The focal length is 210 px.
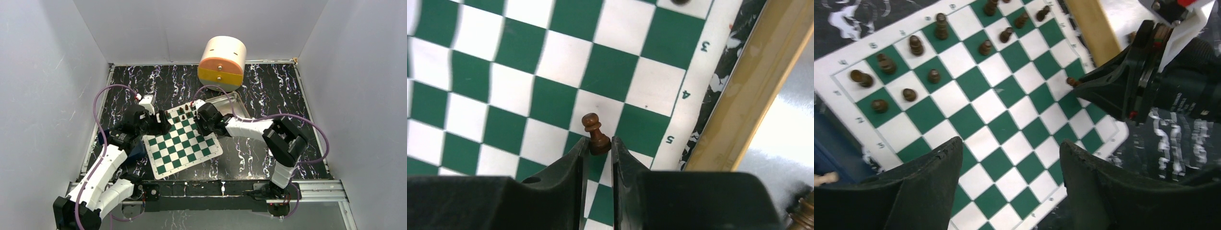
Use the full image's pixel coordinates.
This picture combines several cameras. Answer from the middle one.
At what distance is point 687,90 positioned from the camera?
6.15 inches

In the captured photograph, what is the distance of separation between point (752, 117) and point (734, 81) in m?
0.046

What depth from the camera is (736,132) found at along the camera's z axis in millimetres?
118

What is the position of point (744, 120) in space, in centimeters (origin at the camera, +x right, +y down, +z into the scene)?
(7.4, 0.2, 11.4)

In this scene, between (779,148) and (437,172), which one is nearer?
(779,148)

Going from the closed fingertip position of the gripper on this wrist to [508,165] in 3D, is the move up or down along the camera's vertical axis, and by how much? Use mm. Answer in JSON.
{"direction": "down", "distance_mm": 26}

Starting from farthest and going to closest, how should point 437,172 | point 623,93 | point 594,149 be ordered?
point 437,172
point 623,93
point 594,149

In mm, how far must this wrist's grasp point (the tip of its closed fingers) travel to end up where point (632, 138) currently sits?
31

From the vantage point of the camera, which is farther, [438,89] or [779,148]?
[438,89]

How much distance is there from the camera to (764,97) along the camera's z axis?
0.105m

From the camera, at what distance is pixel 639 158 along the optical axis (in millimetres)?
171

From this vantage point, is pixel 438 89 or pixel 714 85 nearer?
pixel 714 85

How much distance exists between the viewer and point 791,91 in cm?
14.6

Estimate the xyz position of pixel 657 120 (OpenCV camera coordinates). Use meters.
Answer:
(0.036, 0.003, 0.163)

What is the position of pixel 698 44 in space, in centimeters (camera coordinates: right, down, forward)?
(6.3, -5.2, 15.0)

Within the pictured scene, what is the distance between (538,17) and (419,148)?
0.167 metres

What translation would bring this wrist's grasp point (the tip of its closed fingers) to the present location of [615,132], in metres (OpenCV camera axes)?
(0.012, -0.005, 0.019)

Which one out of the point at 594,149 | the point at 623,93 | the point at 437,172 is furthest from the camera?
the point at 437,172

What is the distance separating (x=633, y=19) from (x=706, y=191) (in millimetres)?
145

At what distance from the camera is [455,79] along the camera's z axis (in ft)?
0.577

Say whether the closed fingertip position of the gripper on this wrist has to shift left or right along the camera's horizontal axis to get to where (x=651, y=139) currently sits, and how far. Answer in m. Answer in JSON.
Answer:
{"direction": "right", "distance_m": 0.041}

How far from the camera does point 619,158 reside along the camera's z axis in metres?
0.099

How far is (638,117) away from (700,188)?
13.2 centimetres

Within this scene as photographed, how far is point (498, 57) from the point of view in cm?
16.8

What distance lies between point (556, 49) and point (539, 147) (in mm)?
82

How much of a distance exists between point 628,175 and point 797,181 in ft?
0.527

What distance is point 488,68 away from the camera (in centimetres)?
17.0
